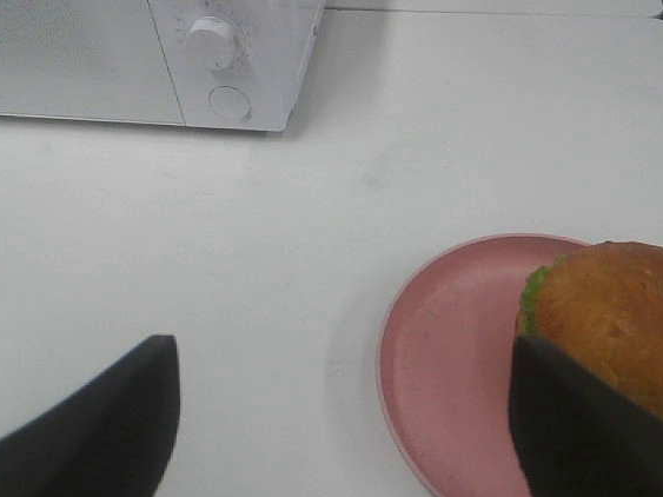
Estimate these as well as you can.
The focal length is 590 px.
please estimate depth for point [68, 45]
(Unit: centimeters)
Approximately 48.5 centimeters
In three-dimensional space, how far apart are point [68, 45] and point [213, 409]? (Unit: centimeters)
Approximately 32.1 centimeters
How far is point [418, 99] from where the picture was taken? (Unit: centimeters)
Approximately 57.1 centimeters
